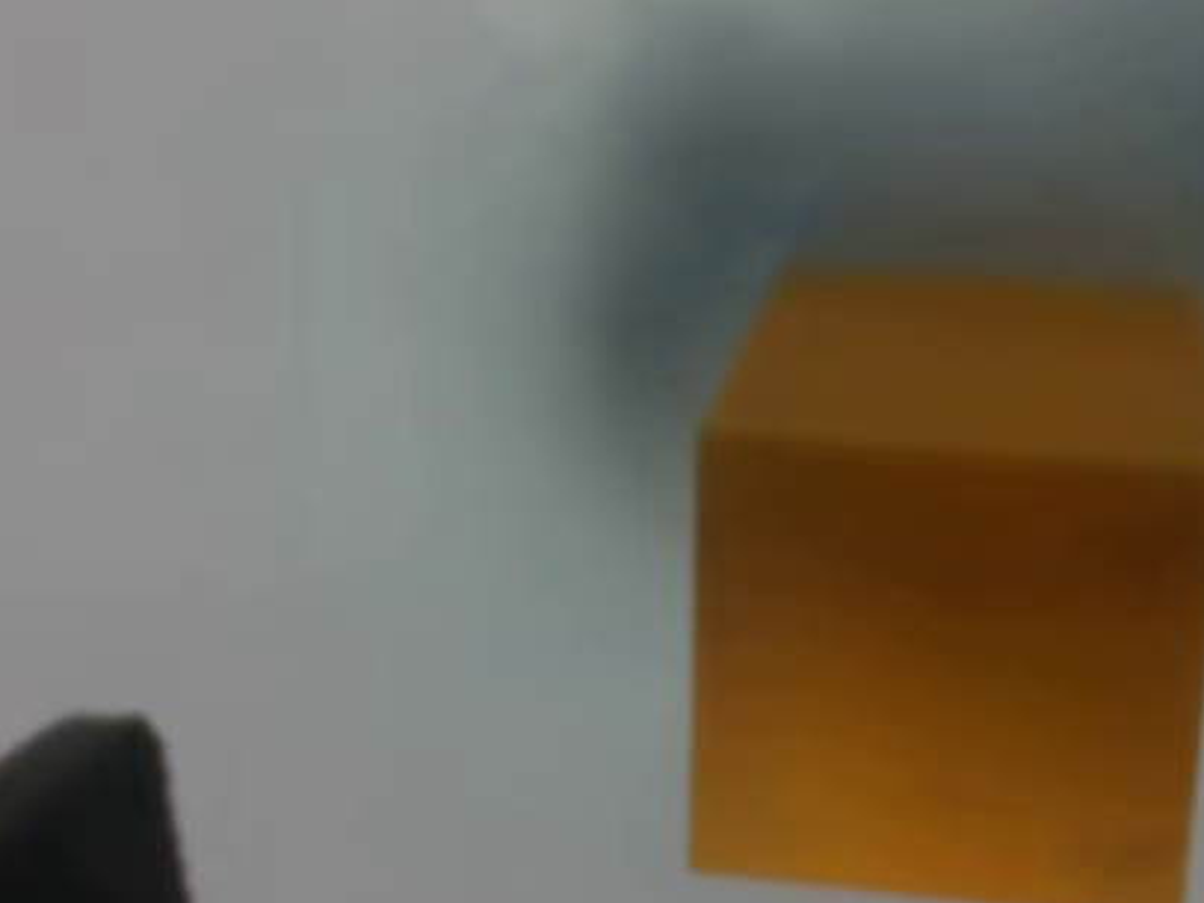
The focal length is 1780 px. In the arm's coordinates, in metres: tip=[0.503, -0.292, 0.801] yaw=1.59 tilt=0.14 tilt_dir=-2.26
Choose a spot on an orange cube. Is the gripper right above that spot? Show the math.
Orange cube: pixel (962, 593)
Going straight down, the gripper lands at: (923, 652)
Offset right in the image ≈ 0.003 m
Offset up in the image ≈ 0.005 m
Image right, in the arm's axes = (cos(yaw), sin(yaw)) = (cos(1.59), sin(1.59)) = (-0.019, 1.000)
Image up, in the arm's axes = (-sin(yaw), cos(yaw)) = (-1.000, -0.019)
Move = offset right · image right + offset up · image up = 0.003 · (-0.019, 1.000) + 0.005 · (-1.000, -0.019) = (-0.005, 0.003) m
Goal = tip + move = (0.503, -0.292) + (-0.005, 0.003) = (0.498, -0.289) m
Distance to move = √((-0.005)² + 0.003²) = 0.006 m
Lined up (within 0.02 m)? 0.006 < 0.02, so yes
